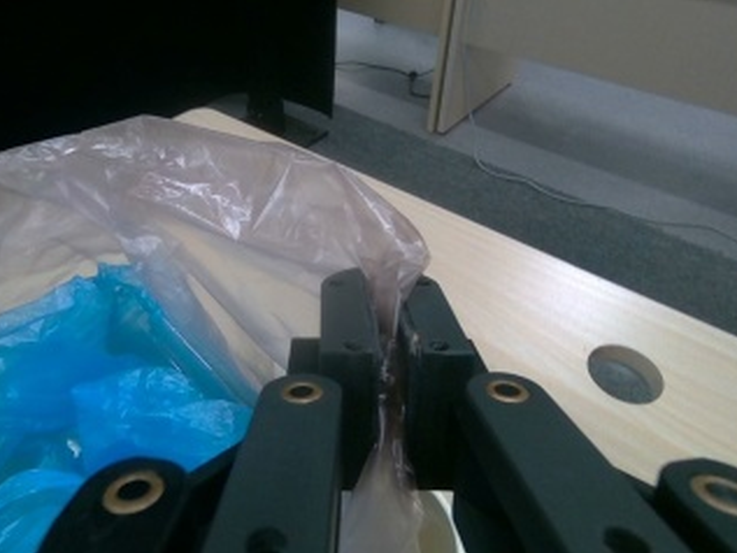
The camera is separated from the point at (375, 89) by 2.062 meters.
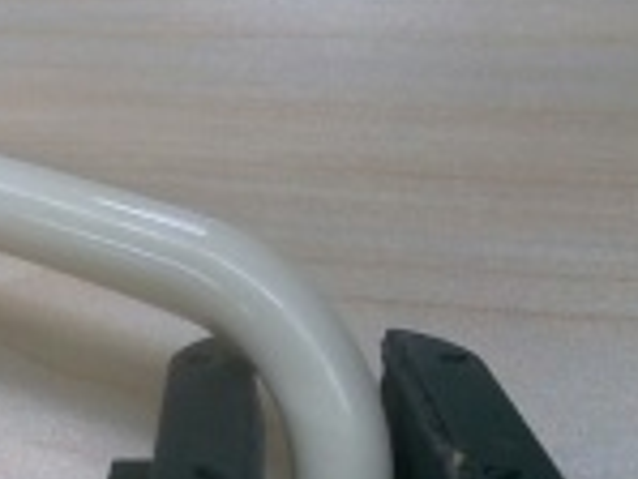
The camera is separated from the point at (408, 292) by 0.131 meters.
